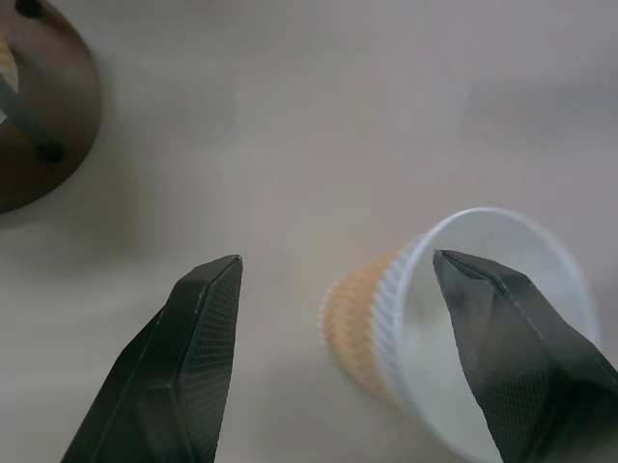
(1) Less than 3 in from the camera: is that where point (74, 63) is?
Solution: nope
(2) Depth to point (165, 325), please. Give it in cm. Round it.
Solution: It's roughly 7 cm from the lens.
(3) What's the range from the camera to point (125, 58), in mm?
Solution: Estimated at 193 mm.
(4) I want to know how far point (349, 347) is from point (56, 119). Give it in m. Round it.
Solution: 0.17 m or so.
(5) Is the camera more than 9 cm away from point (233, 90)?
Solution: yep
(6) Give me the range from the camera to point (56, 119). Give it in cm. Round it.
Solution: That's 17 cm.
